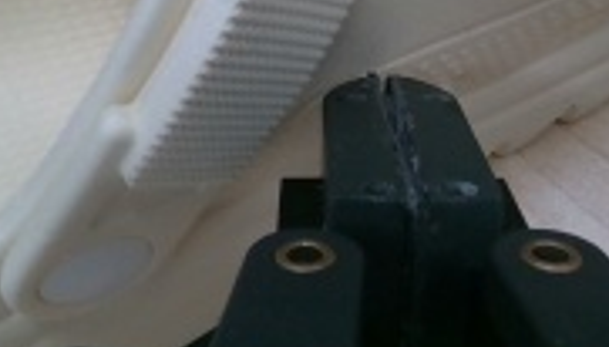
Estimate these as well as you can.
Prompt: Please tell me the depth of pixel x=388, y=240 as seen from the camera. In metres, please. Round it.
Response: 0.08 m

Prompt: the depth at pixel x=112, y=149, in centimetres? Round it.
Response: 8 cm

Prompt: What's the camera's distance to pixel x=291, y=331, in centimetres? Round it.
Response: 6 cm

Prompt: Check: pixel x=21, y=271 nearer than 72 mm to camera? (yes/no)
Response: no

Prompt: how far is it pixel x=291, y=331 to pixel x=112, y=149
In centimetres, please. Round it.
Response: 3 cm

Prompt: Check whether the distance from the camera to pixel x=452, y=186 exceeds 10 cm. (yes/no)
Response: no

